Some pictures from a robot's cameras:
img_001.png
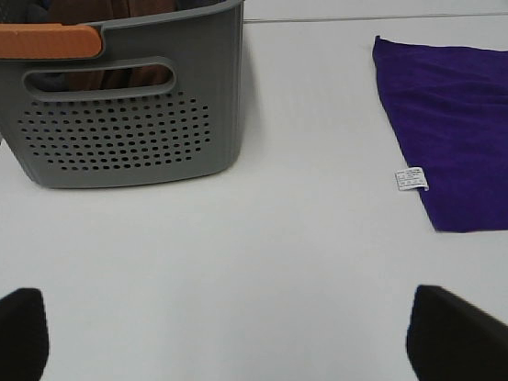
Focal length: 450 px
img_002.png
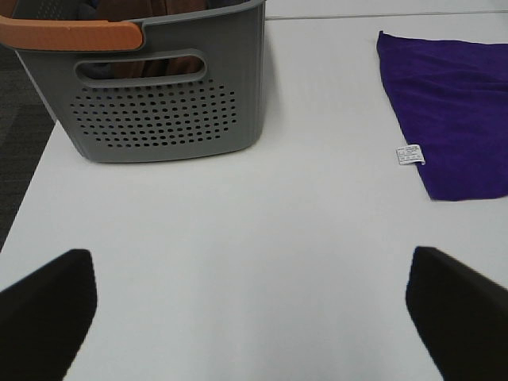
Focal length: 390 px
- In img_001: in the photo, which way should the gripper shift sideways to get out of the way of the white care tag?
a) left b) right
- a) left
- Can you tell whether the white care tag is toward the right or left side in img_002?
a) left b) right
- b) right
